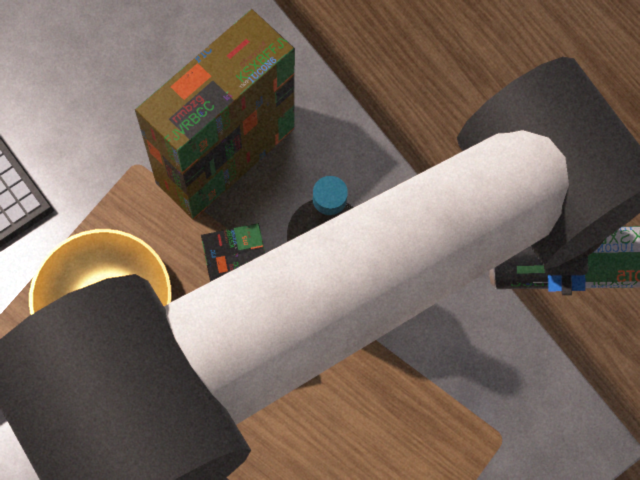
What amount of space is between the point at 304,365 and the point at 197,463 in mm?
107

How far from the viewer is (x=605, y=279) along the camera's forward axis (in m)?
1.072

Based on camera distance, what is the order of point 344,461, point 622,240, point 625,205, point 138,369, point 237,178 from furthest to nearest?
point 237,178 → point 344,461 → point 622,240 → point 625,205 → point 138,369

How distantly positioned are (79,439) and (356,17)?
1.861 meters

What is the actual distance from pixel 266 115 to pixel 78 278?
272 mm

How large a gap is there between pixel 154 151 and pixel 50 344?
67.3cm

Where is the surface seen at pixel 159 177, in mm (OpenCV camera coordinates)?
(-174, -68, 1361)

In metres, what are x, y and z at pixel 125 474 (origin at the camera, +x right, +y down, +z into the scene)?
(-0.094, 0.113, 0.607)

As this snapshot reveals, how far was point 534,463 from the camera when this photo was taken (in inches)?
51.67

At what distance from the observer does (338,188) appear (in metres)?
1.083

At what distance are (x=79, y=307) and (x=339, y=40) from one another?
1.798 meters

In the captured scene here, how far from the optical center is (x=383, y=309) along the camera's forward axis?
2.403ft

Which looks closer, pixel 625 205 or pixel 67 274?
pixel 625 205

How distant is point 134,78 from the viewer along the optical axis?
1.443 meters

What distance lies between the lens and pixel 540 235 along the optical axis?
829 millimetres

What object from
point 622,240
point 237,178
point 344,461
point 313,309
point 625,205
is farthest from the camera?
point 237,178

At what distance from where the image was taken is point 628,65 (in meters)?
2.372

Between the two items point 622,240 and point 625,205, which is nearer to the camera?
point 625,205

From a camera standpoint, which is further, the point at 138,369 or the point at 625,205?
the point at 625,205

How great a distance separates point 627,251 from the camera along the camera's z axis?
1.061 metres

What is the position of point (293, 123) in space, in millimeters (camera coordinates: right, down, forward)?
(-30, -131, 1408)

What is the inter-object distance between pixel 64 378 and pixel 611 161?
0.398 m

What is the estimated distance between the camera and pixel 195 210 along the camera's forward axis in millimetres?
1369
